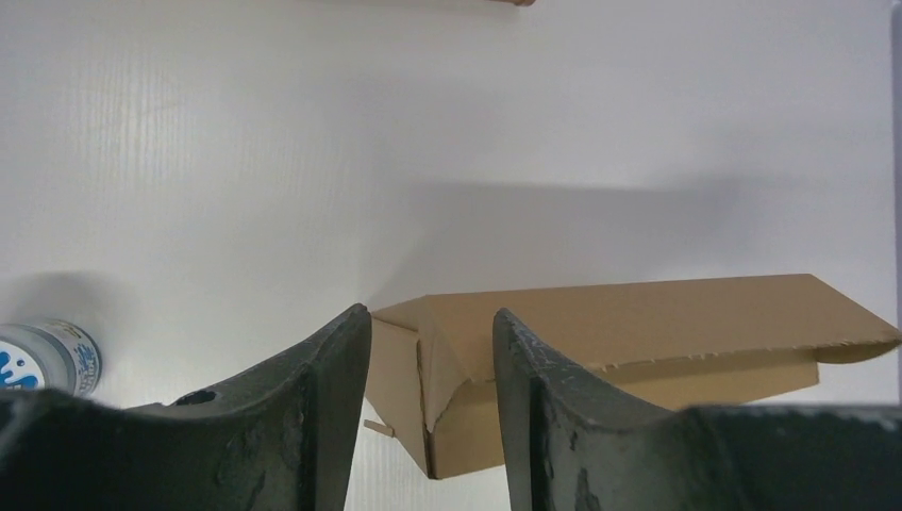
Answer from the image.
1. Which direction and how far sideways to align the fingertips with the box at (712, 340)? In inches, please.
4.6 inches right
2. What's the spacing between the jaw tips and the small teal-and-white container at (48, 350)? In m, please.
about 0.238 metres
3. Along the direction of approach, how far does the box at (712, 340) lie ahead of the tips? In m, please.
about 0.016 metres
